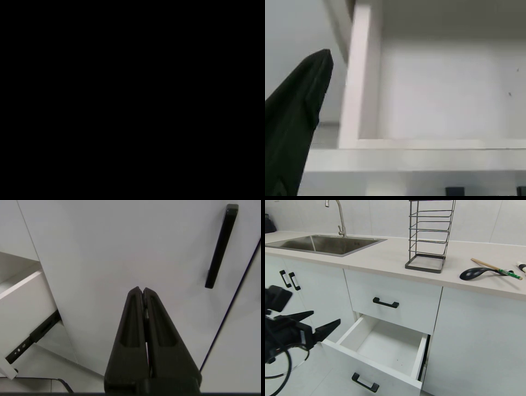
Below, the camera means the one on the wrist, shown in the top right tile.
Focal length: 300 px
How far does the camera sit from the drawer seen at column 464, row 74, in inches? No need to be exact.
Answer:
19 inches
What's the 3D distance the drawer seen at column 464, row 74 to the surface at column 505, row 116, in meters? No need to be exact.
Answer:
0.09 meters
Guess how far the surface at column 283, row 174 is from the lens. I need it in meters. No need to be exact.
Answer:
0.09 meters
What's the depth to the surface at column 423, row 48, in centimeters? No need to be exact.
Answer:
50 centimeters
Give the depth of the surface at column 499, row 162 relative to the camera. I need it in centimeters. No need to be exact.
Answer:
25 centimeters
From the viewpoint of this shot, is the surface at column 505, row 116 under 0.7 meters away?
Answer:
yes
